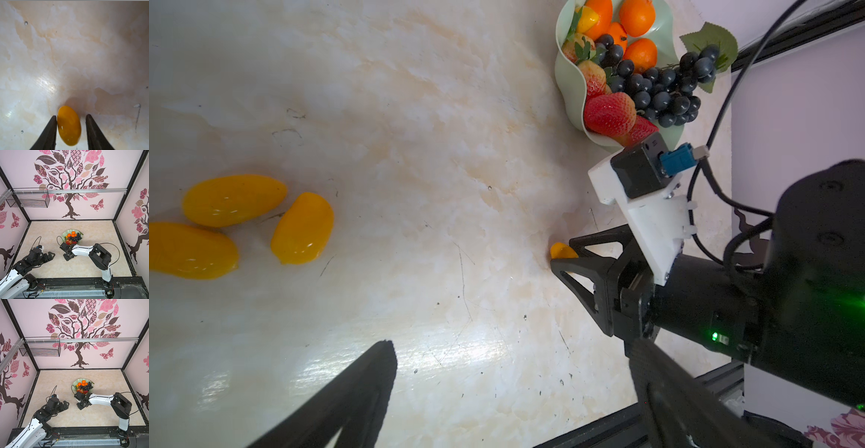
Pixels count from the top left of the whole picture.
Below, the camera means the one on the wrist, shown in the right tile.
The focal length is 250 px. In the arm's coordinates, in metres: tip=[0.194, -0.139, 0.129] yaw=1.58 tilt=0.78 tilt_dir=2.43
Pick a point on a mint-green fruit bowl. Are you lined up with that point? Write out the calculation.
Mint-green fruit bowl: at (568, 80)
Going straight down, the gripper lands at: (421, 296)
Gap right in the image ≈ 0.117 m
Gap up in the image ≈ 0.180 m
Image right, in the arm's axes = (cos(yaw), sin(yaw)) = (cos(1.58), sin(1.58)) = (-0.009, 1.000)
Image up, in the arm's axes = (-sin(yaw), cos(yaw)) = (-1.000, -0.009)
Move = gap right × image right + gap up × image up = 0.117 × (-0.009, 1.000) + 0.180 × (-1.000, -0.009) = (-0.181, 0.115) m
Goal = tip + move = (0.194, -0.139) + (-0.181, 0.115) = (0.013, -0.024) m
Length of the move = √((-0.181)² + 0.115²) = 0.214 m
Lined up (within 0.02 m)? 0.214 ≥ 0.02, so no
